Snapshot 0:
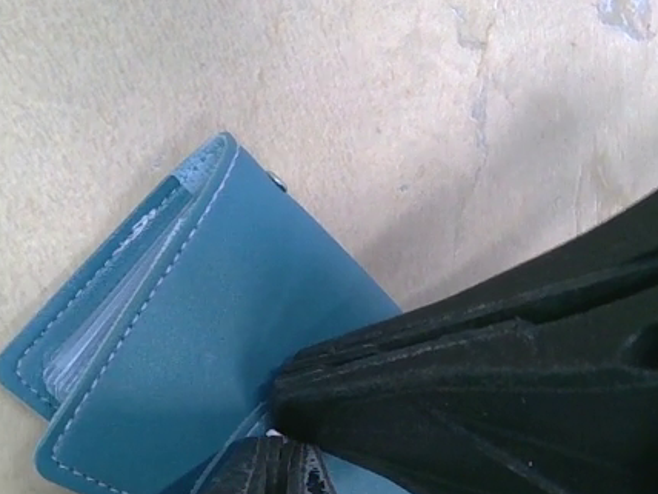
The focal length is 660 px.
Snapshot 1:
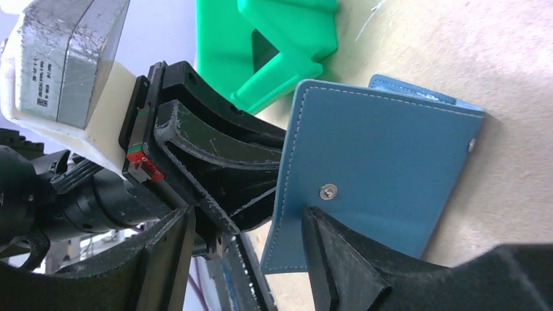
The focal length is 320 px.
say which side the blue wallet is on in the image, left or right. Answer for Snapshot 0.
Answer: left
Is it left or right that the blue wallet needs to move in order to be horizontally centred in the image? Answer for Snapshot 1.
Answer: left
